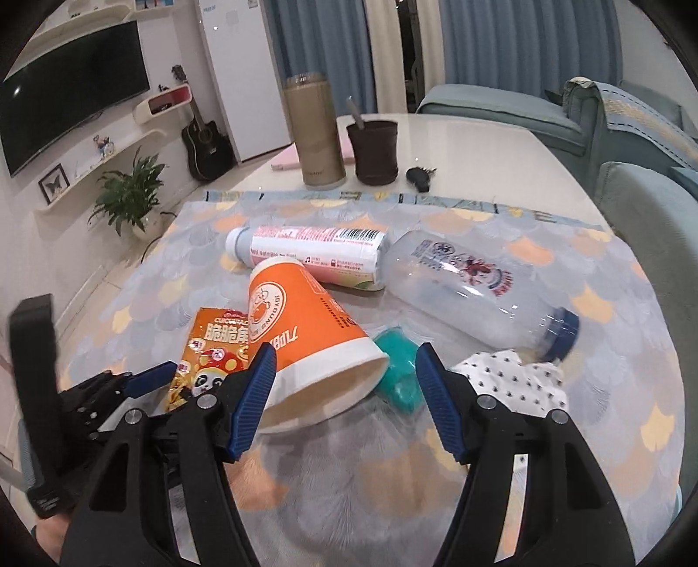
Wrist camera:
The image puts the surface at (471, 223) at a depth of 29.1 centimetres.
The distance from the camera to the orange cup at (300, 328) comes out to 15.1 centimetres.
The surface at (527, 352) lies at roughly 15.4 centimetres from the camera.
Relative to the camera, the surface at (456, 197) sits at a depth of 34.2 centimetres.
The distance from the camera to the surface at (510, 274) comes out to 16.9 centimetres.
